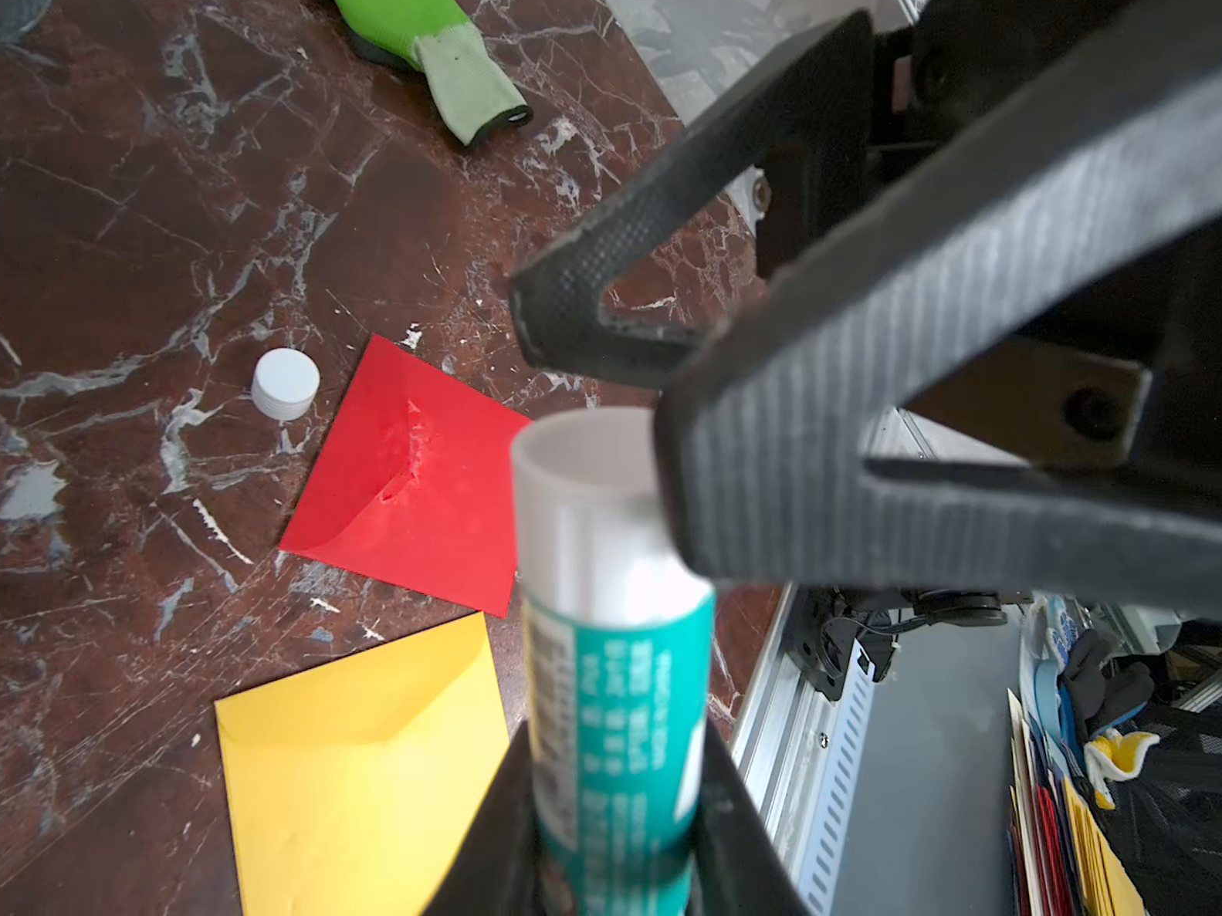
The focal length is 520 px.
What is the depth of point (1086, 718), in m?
0.647
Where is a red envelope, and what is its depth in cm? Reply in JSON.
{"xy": [411, 480], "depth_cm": 26.0}
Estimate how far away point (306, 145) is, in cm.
28.1
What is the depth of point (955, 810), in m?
0.490
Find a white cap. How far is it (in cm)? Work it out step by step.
Position in the image: (285, 383)
Edges: (271, 418), (296, 350)
Size in pixels = √((296 − 271)² + (418 − 350)²) = 72 px
True size ≈ 3.0 cm
Depth = focal length × true size / size in pixels = 520 × 3.0 / 72 = 21.7 cm
